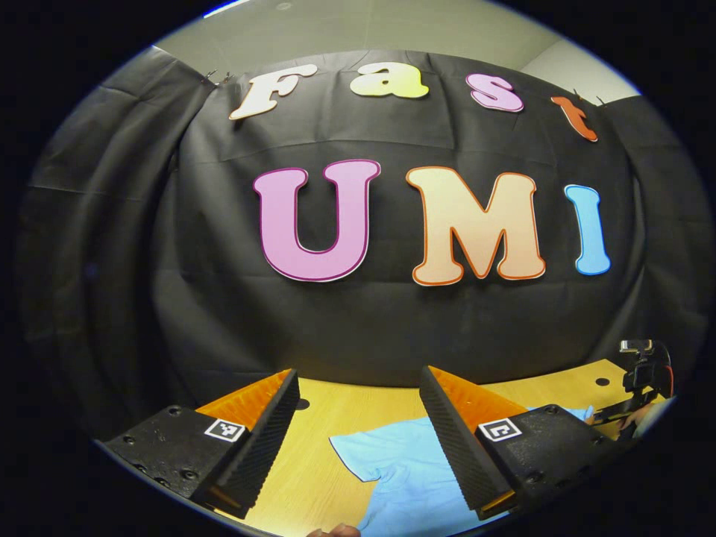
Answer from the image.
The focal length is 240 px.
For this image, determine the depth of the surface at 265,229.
520 mm
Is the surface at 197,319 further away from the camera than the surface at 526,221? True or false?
true
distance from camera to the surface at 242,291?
546 mm
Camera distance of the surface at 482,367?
478 mm
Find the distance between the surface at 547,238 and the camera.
435 mm
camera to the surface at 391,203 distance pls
488 mm
